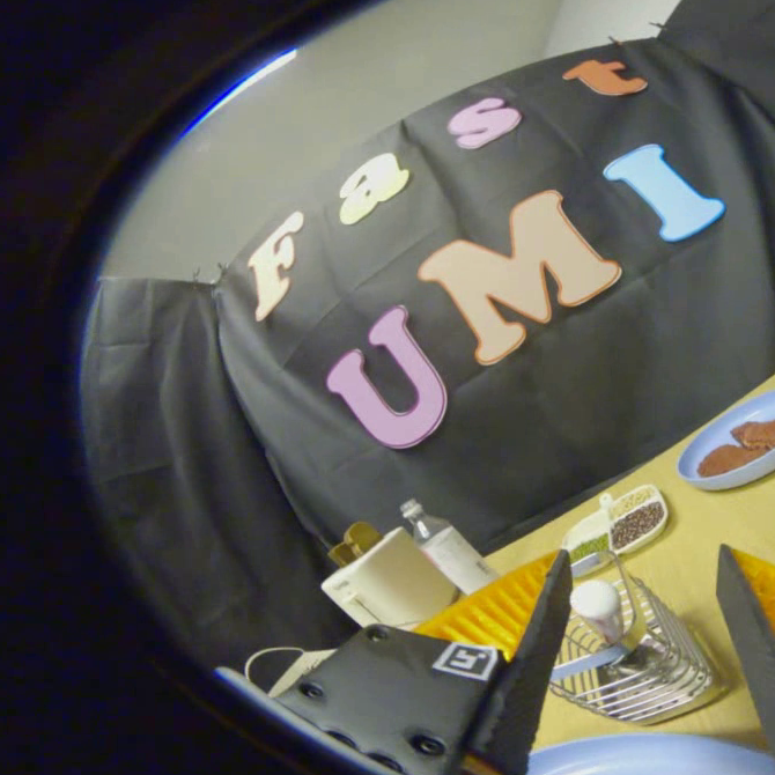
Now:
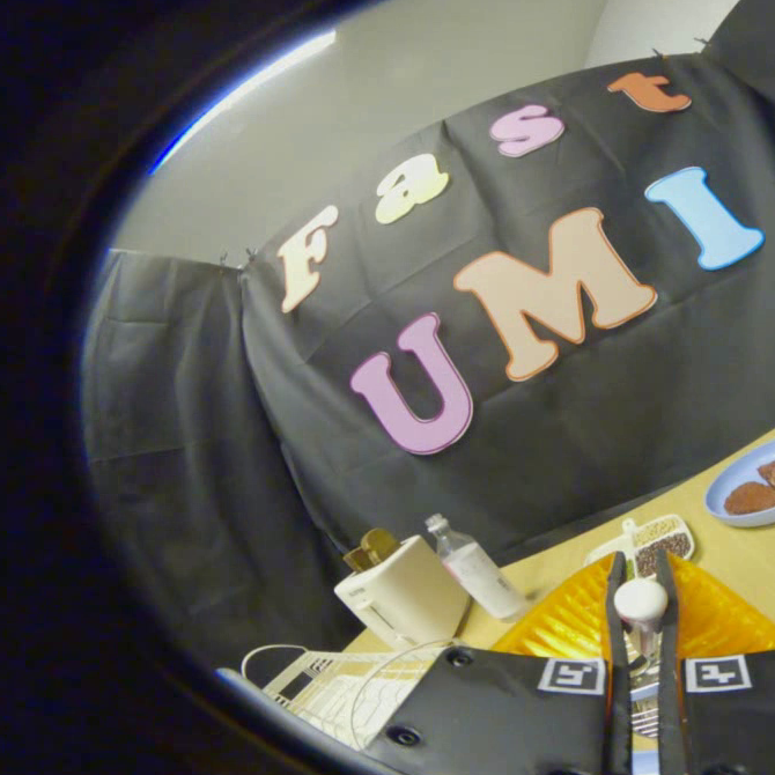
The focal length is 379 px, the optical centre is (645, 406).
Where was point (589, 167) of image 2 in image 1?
[547, 152]
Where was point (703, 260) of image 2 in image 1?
[665, 233]
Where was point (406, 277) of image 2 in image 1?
[373, 273]
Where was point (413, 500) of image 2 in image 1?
[398, 495]
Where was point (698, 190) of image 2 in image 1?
[656, 166]
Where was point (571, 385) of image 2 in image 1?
[543, 366]
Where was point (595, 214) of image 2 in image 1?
[554, 196]
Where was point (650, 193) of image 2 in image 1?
[609, 173]
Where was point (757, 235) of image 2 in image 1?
[717, 205]
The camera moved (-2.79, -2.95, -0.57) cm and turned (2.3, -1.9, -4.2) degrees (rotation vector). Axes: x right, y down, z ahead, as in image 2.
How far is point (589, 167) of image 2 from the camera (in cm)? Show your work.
Same point in image 1: (547, 152)
Lens distortion: too large to triangulate
Depth by eye ≈ 70.5 cm
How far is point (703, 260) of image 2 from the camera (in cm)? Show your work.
Same point in image 1: (665, 233)
Lens distortion: too large to triangulate
Depth by eye ≈ 71.5 cm
